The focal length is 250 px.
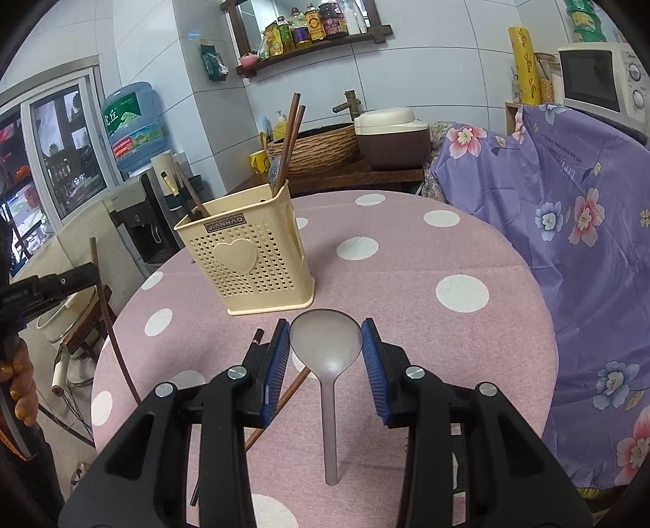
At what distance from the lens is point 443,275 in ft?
1.032

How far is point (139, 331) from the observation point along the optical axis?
0.361m

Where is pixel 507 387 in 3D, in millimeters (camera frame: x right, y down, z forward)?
(172, 119, 167)

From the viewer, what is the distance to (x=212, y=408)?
58 millimetres

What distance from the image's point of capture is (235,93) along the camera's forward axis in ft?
3.217

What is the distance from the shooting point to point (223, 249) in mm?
276

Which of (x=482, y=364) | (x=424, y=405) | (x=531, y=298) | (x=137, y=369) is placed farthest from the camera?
(x=137, y=369)

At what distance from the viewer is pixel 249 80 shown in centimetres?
101.4

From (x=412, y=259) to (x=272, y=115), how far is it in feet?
3.774

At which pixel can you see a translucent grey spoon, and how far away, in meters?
[327,345], 0.122 meters

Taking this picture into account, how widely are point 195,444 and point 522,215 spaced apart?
872 mm

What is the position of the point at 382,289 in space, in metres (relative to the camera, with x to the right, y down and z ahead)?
(0.075, 0.036, 0.323)

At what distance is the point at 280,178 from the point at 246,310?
0.626 feet

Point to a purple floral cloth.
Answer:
[569, 211]

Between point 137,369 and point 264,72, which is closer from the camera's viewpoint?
point 137,369

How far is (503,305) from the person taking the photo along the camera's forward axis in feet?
0.798

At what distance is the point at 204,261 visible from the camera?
11.43 inches

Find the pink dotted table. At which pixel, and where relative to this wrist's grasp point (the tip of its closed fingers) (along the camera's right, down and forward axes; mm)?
(406, 308), offset (96, 19, 158)

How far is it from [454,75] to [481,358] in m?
1.183

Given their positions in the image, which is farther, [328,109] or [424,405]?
[328,109]
